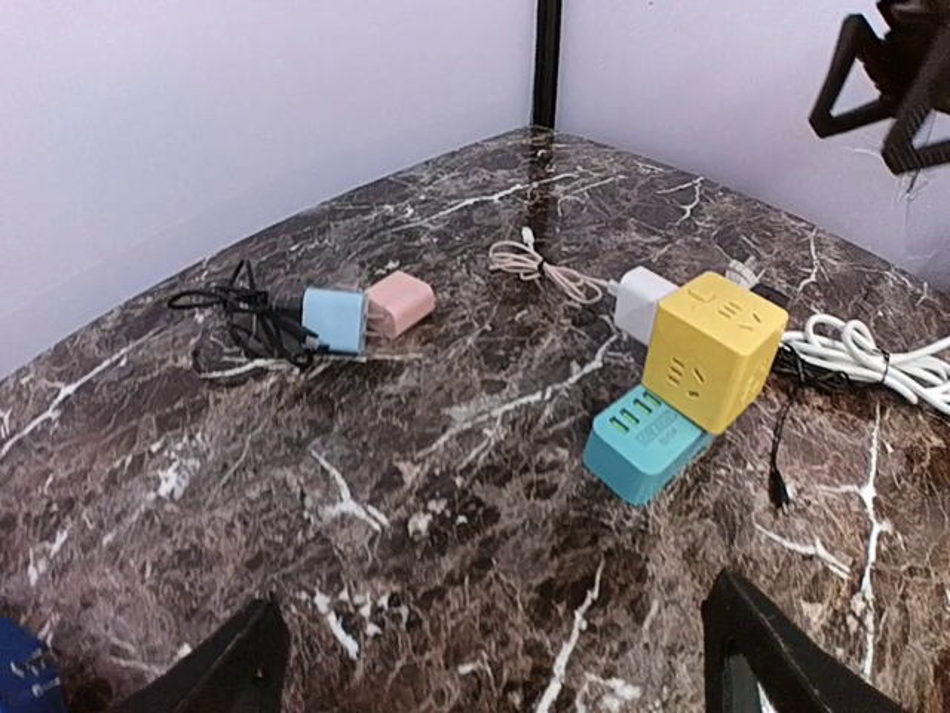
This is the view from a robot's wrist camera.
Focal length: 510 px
The yellow cube near <717, 333> is the target; the vertical direction the blue adapter near <641, 441> needs to travel in the image is up.
With the blue adapter near <641, 441> as the reference, the pink adapter near <401, 297> lies to the left in the picture.
In distance from the camera, the yellow cube near <717, 333> compared with the pink adapter near <401, 297> is closer.
